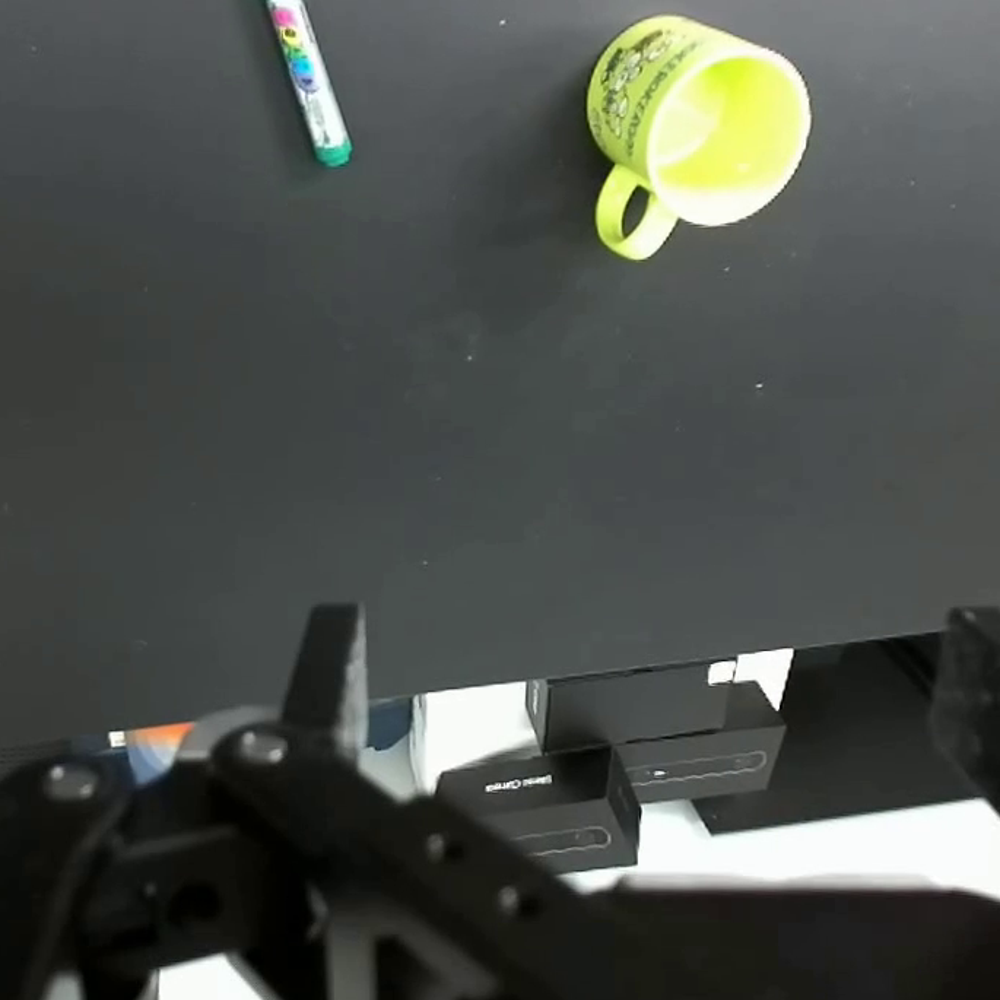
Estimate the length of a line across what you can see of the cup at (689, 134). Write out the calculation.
Physical span ≈ 10.9 cm
Edges: (598, 142), (809, 124)
Apparent span = √((809 − 598)² + (142 − 124)²) = 212 px
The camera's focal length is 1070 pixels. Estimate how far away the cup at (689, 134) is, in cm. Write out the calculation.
Distance = focal length × physical span ÷ apparent span = 1070 × 10.9 ÷ 212 = 55.0 cm
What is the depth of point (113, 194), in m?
0.571
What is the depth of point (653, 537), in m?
0.800
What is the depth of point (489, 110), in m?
0.594
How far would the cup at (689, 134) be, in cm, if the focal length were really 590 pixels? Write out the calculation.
Distance = focal length × physical span ÷ apparent span = 590 × 10.9 ÷ 212 = 30.3 cm
